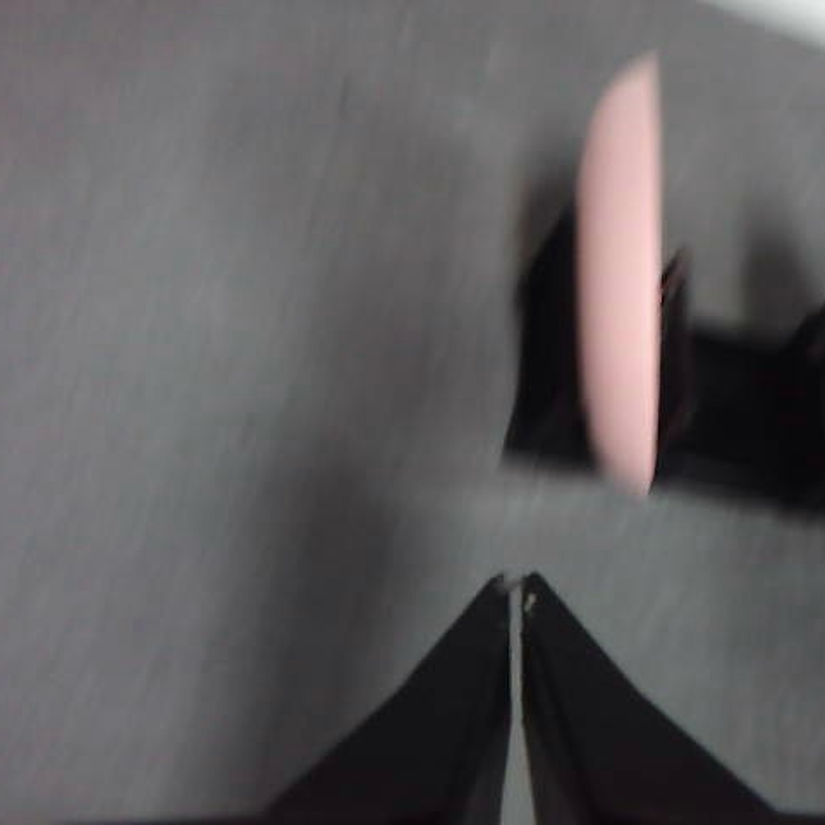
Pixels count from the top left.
### Distance from the end of the fingers to the pink plate at 623,277, please. Measure in cm. Digits only.
18.3

